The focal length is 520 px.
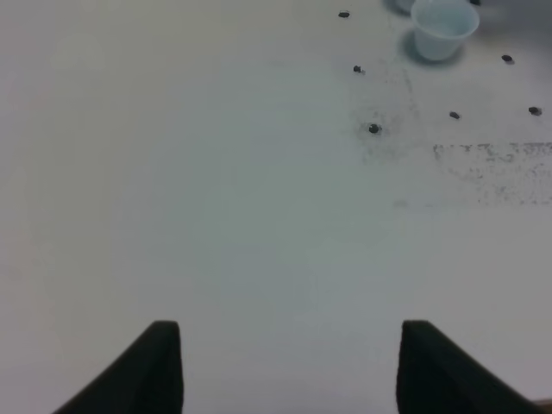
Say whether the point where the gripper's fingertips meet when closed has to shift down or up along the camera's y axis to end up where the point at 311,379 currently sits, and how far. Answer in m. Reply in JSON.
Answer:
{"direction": "down", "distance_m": 0.058}

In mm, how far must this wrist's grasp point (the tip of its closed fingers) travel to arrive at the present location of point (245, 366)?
162

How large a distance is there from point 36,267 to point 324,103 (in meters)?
0.227

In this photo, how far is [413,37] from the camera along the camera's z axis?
0.445 meters

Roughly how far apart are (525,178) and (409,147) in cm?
8.0

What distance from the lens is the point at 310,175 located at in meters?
0.354

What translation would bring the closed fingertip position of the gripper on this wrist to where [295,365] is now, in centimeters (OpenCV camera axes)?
(0.4, 5.2, 15.4)

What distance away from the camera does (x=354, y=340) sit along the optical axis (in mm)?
286

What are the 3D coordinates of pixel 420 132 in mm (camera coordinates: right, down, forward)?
(101, -57, 381)

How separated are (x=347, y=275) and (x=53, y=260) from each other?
173 millimetres

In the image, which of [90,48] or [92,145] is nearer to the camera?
[92,145]

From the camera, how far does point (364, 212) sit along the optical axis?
337 mm

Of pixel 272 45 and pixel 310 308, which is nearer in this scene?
pixel 310 308

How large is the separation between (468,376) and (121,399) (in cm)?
5.9

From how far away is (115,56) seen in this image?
41.8cm

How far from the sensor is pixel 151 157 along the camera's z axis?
359 millimetres

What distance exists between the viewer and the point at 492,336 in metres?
0.290

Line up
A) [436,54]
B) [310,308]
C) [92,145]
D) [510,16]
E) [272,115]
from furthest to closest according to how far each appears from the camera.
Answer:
[510,16] → [436,54] → [272,115] → [92,145] → [310,308]

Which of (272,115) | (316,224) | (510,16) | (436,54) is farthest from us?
(510,16)

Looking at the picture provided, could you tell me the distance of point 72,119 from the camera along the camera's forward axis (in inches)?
14.82

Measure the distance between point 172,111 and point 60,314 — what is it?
16.6 centimetres

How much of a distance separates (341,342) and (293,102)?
19.1cm

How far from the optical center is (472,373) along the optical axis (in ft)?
0.303

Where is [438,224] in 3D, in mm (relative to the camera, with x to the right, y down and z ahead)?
(100, 9, 333)

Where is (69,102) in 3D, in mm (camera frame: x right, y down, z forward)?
(-155, -79, 387)

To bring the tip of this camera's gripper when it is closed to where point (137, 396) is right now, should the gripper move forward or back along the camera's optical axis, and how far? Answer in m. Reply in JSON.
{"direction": "back", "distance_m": 0.036}

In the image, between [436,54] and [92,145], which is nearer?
[92,145]
